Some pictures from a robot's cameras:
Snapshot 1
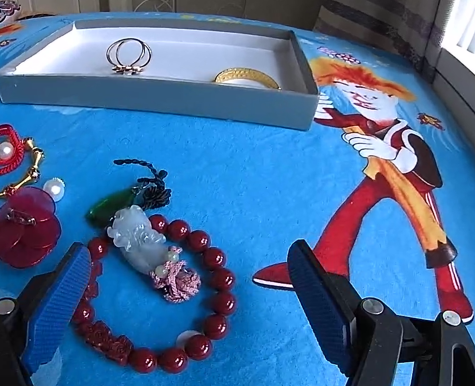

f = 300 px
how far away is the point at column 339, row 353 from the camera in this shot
Looking through the camera, the point at column 339, row 353 is about 7.3 centimeters away.
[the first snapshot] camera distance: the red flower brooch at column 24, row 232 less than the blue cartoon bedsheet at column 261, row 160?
Yep
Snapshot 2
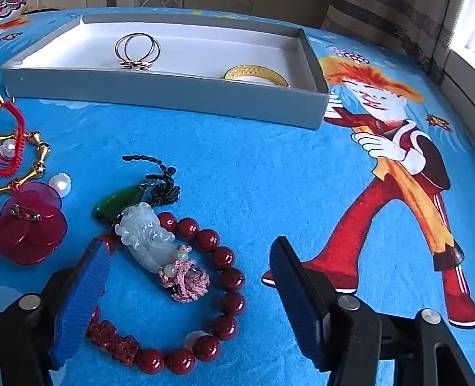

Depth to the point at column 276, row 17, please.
Seen from the camera, the point at column 276, row 17 lies at a depth of 83.7 centimeters.
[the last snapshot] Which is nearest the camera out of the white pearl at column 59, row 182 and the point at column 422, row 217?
Comparing how far the white pearl at column 59, row 182 and the point at column 422, row 217 are from the camera, the nearer is the white pearl at column 59, row 182.
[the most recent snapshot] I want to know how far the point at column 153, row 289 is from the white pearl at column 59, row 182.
The straight-line distance between the point at column 153, row 289 and the white pearl at column 59, row 182 is 8.2 centimeters.
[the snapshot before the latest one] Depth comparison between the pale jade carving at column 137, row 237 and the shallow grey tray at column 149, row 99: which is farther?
Ranking the pale jade carving at column 137, row 237 and the shallow grey tray at column 149, row 99 by depth, the farther comes out as the shallow grey tray.
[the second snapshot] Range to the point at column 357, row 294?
From where the picture was taken, the point at column 357, row 294 is about 14.1 centimeters away.
